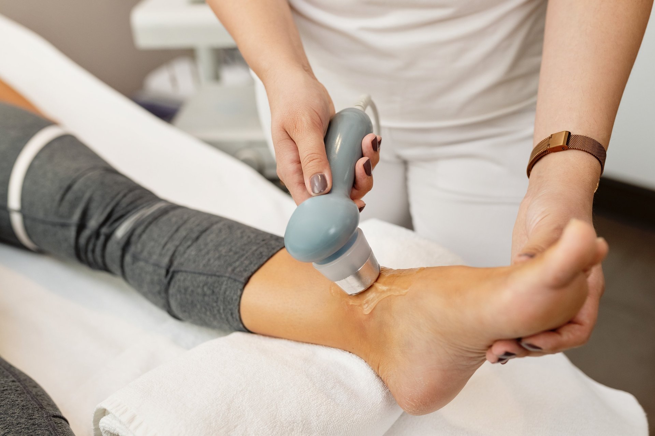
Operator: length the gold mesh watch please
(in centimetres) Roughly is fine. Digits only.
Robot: 6
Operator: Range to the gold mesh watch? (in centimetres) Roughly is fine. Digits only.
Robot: 60
